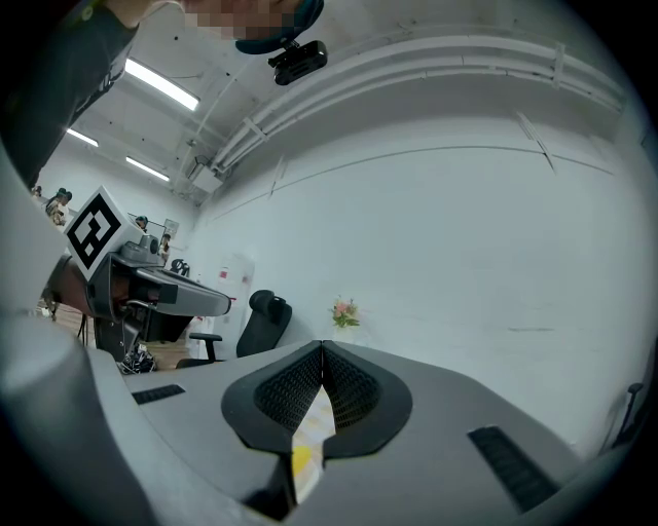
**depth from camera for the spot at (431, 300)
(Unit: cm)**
65cm

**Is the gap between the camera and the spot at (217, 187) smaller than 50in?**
no

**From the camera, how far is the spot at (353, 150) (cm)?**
119cm

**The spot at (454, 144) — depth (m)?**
0.72m

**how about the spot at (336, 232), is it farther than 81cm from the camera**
yes

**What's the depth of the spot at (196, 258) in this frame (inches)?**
105in

